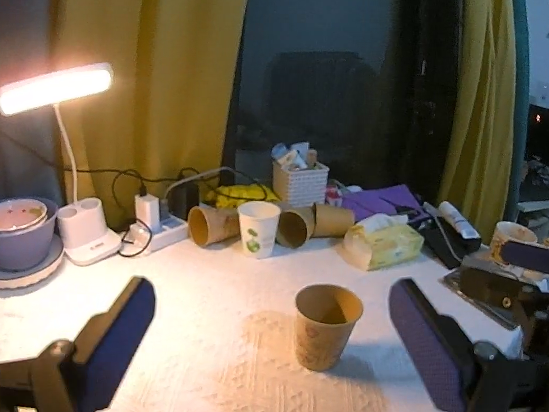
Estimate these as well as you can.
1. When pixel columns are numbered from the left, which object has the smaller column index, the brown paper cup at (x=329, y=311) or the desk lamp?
the desk lamp
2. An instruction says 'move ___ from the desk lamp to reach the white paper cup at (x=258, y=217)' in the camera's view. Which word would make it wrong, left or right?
left
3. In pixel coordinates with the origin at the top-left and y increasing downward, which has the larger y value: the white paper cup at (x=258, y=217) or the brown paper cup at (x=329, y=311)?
the brown paper cup
